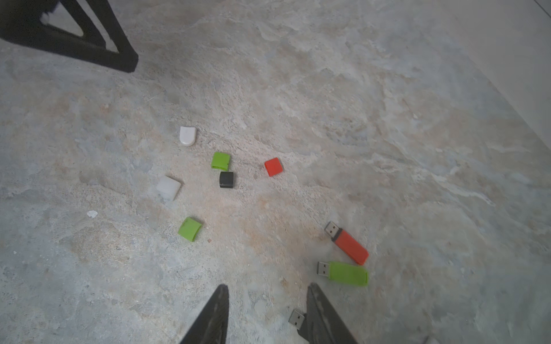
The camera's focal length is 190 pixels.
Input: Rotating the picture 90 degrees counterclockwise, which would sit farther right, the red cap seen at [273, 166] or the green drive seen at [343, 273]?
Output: The green drive
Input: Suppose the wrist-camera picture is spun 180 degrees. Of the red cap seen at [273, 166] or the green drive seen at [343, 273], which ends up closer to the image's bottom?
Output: The red cap
